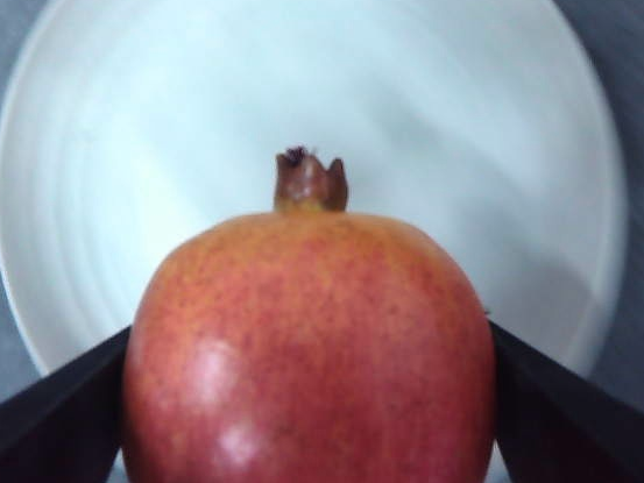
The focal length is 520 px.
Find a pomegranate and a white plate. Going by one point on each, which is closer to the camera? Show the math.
Pomegranate: pixel (312, 354), depth ≈ 8.0 cm
White plate: pixel (188, 57), depth ≈ 19.7 cm
Compare the depths: 8.0 < 19.7
Answer: pomegranate
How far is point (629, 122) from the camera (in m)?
0.179
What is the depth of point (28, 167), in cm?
20.4
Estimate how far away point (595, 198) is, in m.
0.180
